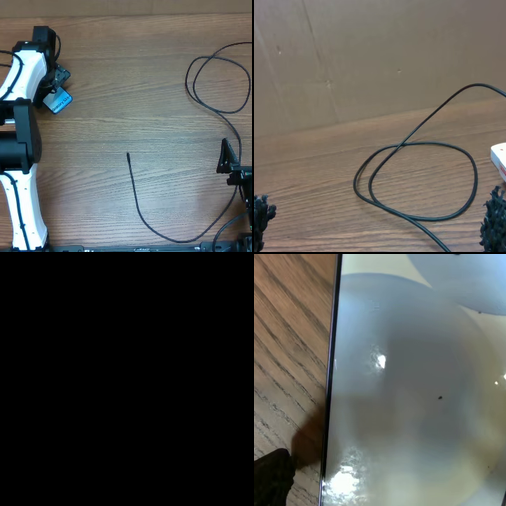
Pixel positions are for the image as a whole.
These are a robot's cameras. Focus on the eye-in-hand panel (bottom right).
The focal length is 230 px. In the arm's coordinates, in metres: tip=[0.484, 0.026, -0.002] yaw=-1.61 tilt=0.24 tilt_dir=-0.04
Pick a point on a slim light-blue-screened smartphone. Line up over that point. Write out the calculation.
Slim light-blue-screened smartphone: at (439, 395)
Spot straight below the gripper: (402, 462)
Gap right in the picture ≈ 0.014 m
Gap up in the picture ≈ 0.031 m
Picture right, in the arm's axes = (cos(yaw), sin(yaw)) = (cos(-1.61), sin(-1.61)) = (-0.039, -0.999)
Picture up, in the arm's axes = (-sin(yaw), cos(yaw)) = (0.999, -0.039)
Move = gap right · picture right + gap up · picture up = 0.014 · (-0.039, -0.999) + 0.031 · (0.999, -0.039) = (0.030, -0.015) m
Target = tip + move = (0.484, 0.026) + (0.030, -0.015) = (0.514, 0.011) m
Length of the move = √(0.030² + (-0.015)²) = 0.034 m
Lined up to begin with (within 0.02 m)? 0.034 ≥ 0.02, so no
